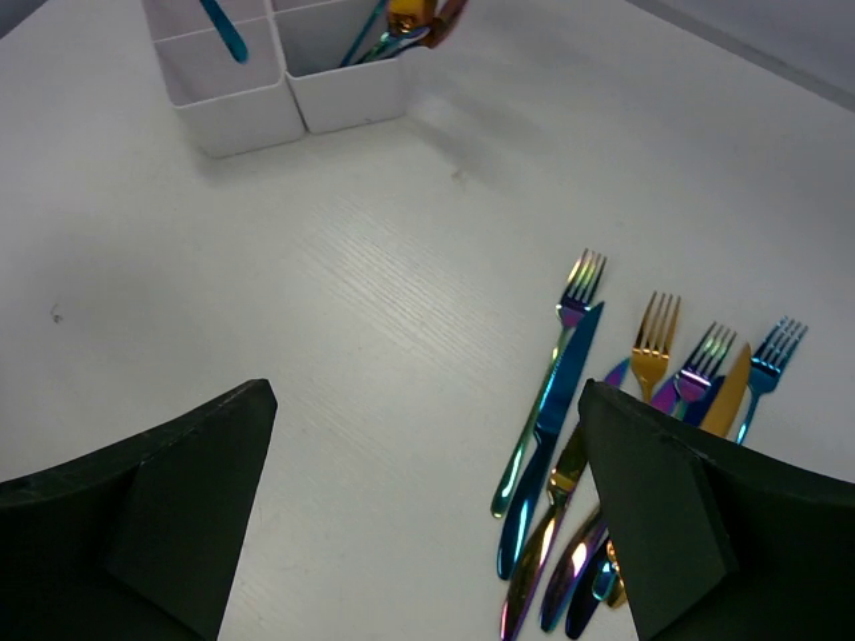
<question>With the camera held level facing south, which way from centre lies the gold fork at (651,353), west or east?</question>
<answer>west</answer>
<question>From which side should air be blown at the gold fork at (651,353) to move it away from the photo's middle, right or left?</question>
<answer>left</answer>
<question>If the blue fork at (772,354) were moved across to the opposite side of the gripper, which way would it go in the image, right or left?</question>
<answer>left</answer>
